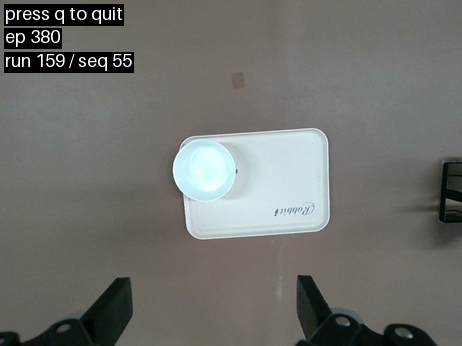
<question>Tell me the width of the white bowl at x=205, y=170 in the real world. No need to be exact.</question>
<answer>About 121 mm</answer>
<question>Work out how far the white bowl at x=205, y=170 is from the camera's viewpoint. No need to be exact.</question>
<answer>About 571 mm</answer>
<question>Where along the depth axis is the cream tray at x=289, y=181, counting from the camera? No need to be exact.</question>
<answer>About 592 mm</answer>
